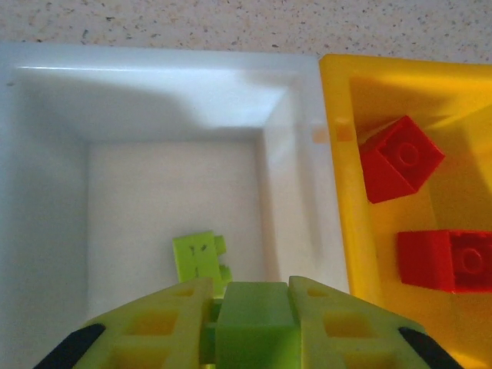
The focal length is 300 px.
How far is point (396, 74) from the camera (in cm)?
12.5
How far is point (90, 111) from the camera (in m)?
0.133
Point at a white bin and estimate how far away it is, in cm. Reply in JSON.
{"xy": [153, 100], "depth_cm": 12.9}
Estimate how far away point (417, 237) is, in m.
0.174
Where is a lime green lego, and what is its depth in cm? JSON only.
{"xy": [256, 330], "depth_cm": 6.6}
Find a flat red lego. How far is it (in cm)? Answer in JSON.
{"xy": [450, 261], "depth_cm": 15.0}
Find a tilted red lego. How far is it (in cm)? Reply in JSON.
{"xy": [400, 157], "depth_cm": 16.0}
